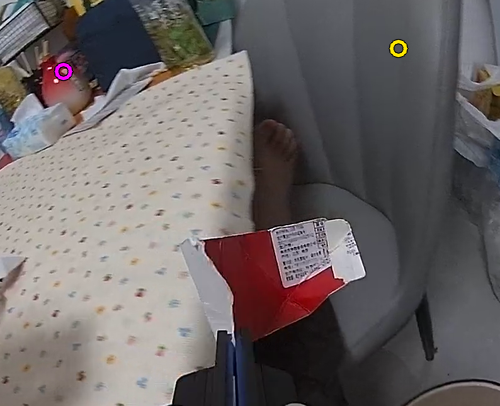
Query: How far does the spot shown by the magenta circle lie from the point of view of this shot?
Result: About 71.9 centimeters.
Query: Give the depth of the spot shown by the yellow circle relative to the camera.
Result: About 42.8 centimeters.
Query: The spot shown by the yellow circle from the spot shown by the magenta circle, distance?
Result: About 64.8 centimeters.
